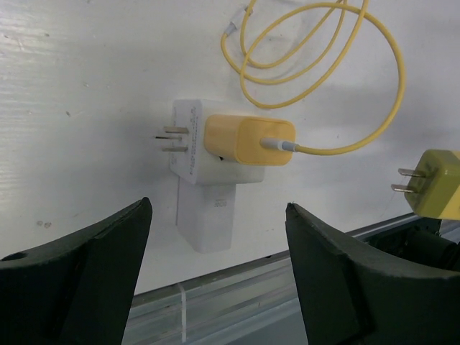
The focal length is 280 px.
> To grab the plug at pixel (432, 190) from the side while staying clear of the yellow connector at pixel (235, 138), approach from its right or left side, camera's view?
right
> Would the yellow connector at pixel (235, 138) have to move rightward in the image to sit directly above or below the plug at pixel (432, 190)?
yes
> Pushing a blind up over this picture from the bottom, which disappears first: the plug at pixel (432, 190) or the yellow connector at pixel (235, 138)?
the plug
